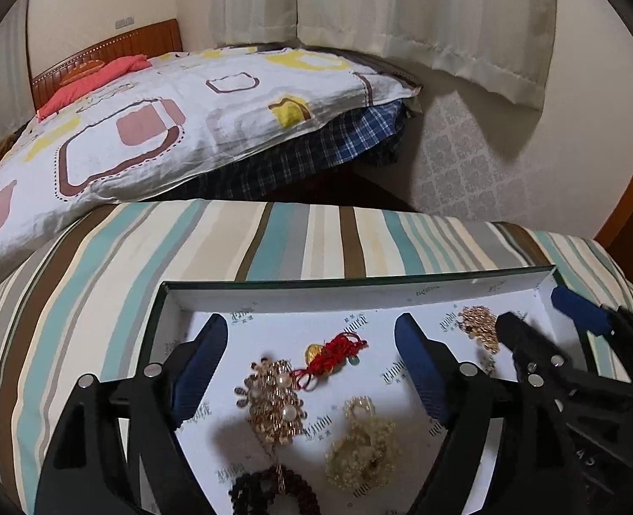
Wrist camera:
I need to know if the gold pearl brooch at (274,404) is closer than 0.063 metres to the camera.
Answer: no
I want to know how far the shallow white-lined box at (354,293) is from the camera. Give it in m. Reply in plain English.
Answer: From the viewpoint of this photo, the shallow white-lined box at (354,293) is 0.159 metres away.
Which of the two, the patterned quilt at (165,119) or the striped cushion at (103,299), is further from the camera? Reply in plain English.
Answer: Between the striped cushion at (103,299) and the patterned quilt at (165,119), the one that lies farther from the camera is the patterned quilt.
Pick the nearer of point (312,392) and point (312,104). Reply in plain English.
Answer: Of point (312,104) and point (312,392), the one nearer the lens is point (312,392).
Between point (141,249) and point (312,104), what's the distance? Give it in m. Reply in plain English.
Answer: The direct distance between point (141,249) and point (312,104) works out to 0.423 metres.
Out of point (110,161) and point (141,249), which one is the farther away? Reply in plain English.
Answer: Looking at point (110,161) and point (141,249), the one further back is point (110,161).
